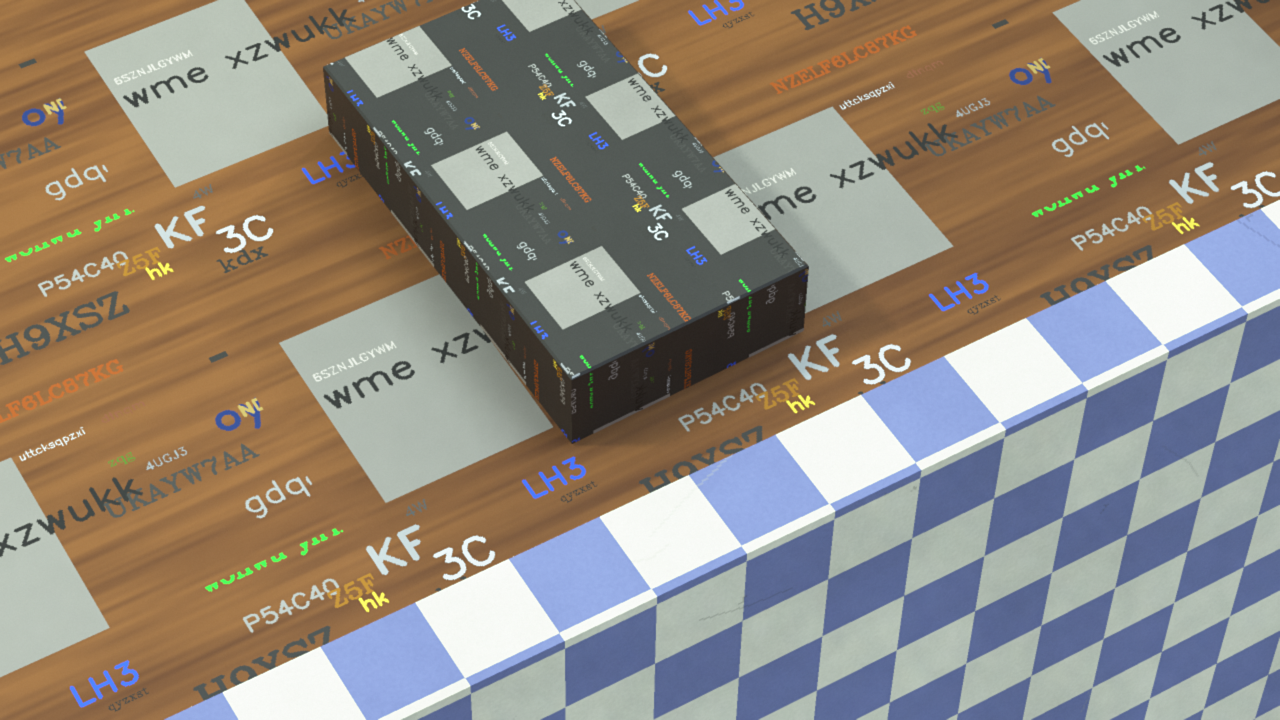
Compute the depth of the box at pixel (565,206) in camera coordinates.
About 41.9 inches.
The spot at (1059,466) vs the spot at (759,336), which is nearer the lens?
The spot at (1059,466).
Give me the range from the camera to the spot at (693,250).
About 41.4 inches.
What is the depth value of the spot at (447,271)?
About 42.6 inches.
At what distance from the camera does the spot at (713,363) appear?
About 41.7 inches.
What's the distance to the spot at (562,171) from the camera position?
About 42.3 inches.
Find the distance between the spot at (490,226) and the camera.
About 41.7 inches.
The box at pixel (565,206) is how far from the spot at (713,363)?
About 2.9 inches.
